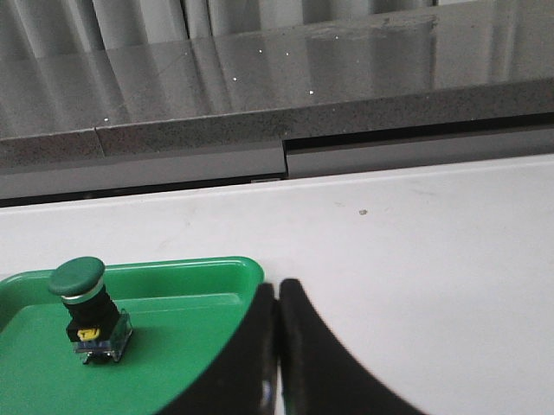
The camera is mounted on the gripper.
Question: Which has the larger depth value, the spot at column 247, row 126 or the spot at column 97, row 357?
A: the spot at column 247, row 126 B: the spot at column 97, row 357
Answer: A

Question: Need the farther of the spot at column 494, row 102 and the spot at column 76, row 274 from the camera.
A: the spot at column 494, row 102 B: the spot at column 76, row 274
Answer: A

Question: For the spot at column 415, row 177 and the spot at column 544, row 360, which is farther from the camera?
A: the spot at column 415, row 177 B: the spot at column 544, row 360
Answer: A

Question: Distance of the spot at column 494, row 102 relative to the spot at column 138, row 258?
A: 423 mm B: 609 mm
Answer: A

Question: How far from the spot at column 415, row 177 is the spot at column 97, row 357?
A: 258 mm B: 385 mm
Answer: B

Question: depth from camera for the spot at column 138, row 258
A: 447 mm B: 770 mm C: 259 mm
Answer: A

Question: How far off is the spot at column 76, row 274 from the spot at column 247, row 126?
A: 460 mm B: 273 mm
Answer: B

